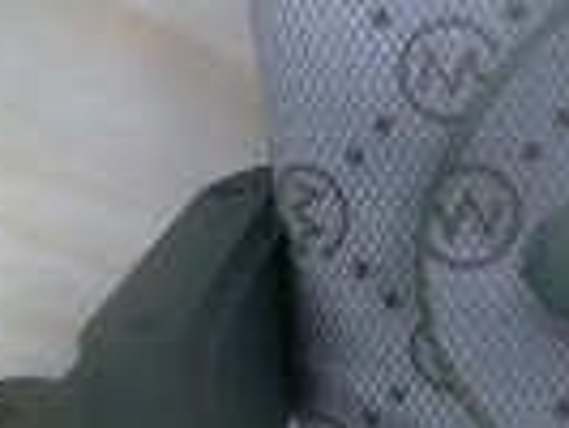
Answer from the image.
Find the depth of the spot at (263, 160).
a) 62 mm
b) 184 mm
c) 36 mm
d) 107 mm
d

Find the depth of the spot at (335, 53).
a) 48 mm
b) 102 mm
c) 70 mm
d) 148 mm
c

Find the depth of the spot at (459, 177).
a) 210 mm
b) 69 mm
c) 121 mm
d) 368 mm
b

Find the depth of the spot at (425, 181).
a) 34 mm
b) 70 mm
b

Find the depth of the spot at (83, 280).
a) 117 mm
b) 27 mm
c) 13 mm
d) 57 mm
a

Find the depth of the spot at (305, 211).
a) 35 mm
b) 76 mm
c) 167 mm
b

